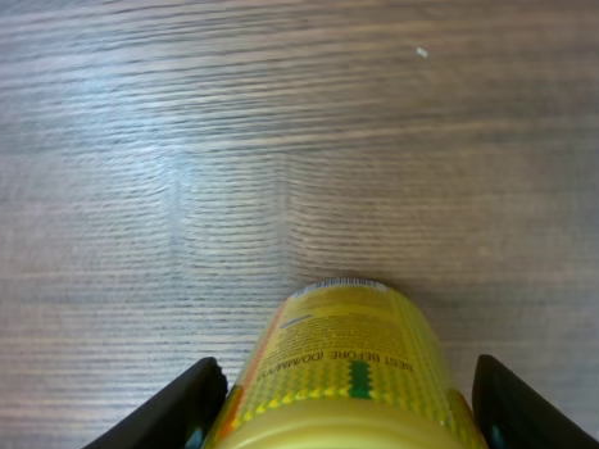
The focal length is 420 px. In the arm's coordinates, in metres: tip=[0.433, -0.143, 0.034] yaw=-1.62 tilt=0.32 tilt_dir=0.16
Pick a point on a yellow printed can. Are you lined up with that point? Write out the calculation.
Yellow printed can: at (349, 353)
Going straight down, the gripper lands at: (356, 315)
Offset right in the image ≈ 0.001 m
Offset up in the image ≈ 0.013 m, ignoring height (the point only appears below the landing spot because of the viewpoint)
Image right, in the arm's axes = (cos(yaw), sin(yaw)) = (cos(-1.62), sin(-1.62)) = (-0.049, -0.999)
Image up, in the arm's axes = (-sin(yaw), cos(yaw)) = (0.999, -0.049)
Move = offset right × image right + offset up × image up = 0.001 × (-0.049, -0.999) + 0.013 × (0.999, -0.049) = (0.013, -0.002) m
Target = tip + move = (0.433, -0.143) + (0.013, -0.002) = (0.446, -0.145) m
Length of the move = √(0.013² + (-0.002)²) = 0.013 m
Lined up (within 0.02 m)? 0.013 < 0.02, so yes
